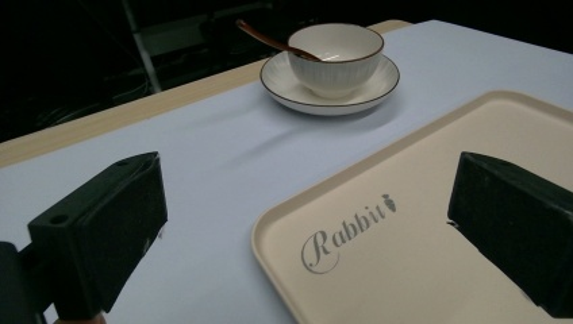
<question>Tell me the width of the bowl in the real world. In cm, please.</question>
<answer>10.4 cm</answer>
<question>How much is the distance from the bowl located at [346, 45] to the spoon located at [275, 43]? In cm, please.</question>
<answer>13.2 cm</answer>
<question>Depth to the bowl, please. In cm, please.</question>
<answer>39.1 cm</answer>
